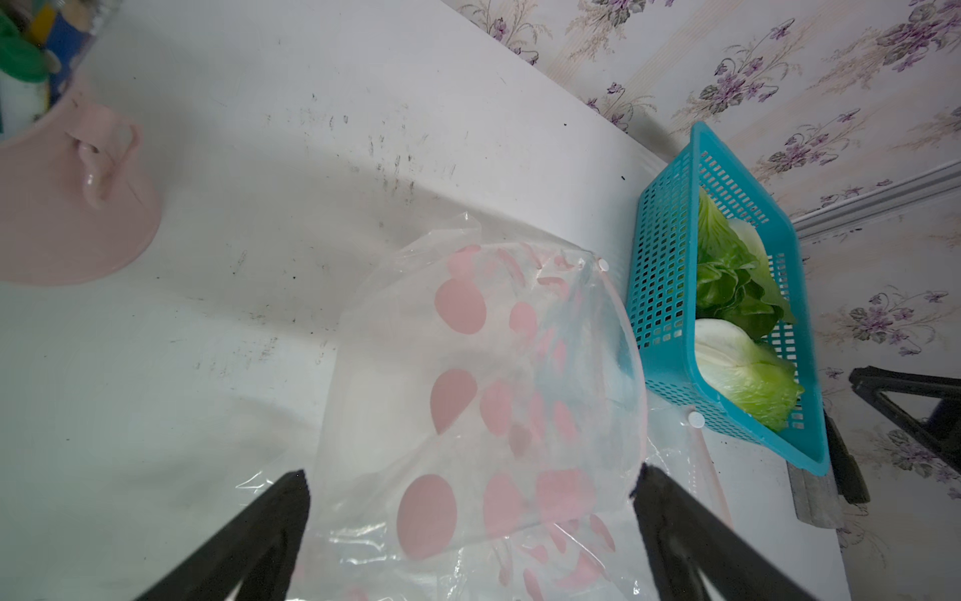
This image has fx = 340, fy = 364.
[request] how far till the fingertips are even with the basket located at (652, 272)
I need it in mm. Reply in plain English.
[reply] Only counting the approach direction, the basket located at (652, 272) is forward of the fingertip plane by 315 millimetres.
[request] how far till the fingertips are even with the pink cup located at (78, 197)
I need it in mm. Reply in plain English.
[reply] Only counting the approach direction, the pink cup located at (78, 197) is forward of the fingertip plane by 93 millimetres.
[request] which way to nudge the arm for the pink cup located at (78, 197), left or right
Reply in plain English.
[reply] Measured against the claw, the pink cup located at (78, 197) lies left.
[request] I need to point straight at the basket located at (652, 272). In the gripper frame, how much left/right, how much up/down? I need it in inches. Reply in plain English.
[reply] To center the basket located at (652, 272) on the tool axis, the gripper moves 8.5 inches right and 2.9 inches down.
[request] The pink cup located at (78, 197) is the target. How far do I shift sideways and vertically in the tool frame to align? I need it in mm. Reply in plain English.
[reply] Aligning the claw with the pink cup located at (78, 197) in the gripper's frame takes 180 millimetres left and 57 millimetres up.
